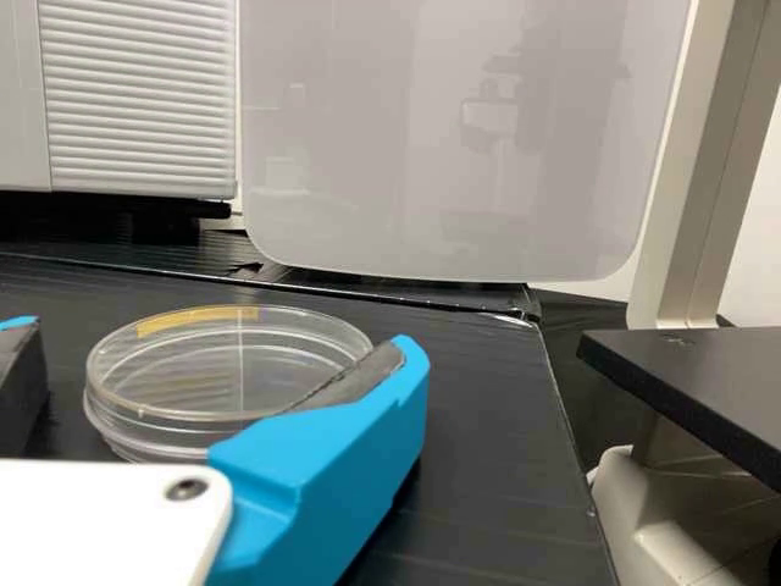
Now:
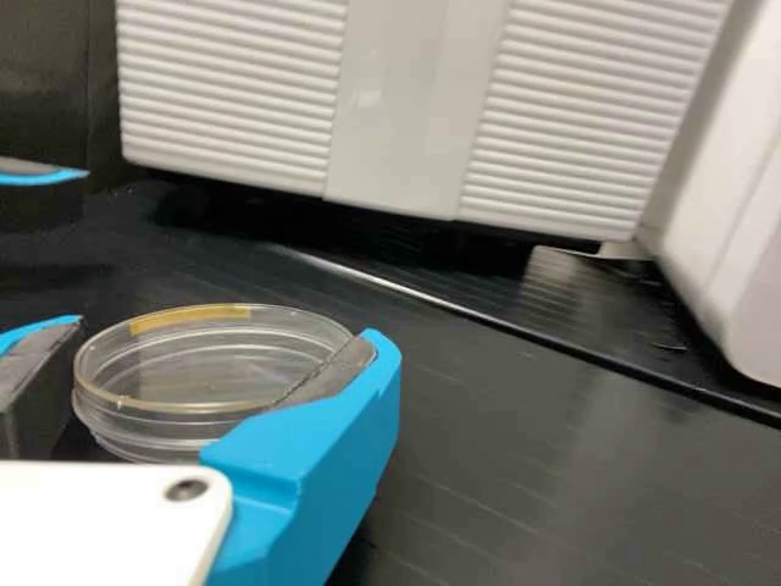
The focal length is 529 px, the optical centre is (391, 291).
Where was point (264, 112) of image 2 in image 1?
out of view
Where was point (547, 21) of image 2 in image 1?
out of view
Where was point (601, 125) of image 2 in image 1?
[118, 55]
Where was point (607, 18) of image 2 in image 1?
out of view
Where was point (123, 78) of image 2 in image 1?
out of view
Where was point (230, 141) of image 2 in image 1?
out of view
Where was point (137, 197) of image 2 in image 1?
out of view
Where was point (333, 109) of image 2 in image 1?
out of view
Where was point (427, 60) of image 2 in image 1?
out of view
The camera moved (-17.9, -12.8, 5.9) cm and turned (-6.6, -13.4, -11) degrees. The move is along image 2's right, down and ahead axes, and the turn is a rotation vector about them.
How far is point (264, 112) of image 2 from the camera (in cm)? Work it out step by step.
In image 1: out of view, so can't triangulate
Depth ≈ 29.8 cm
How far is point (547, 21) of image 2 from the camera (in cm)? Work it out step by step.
In image 1: out of view, so can't triangulate
Depth ≈ 27.8 cm
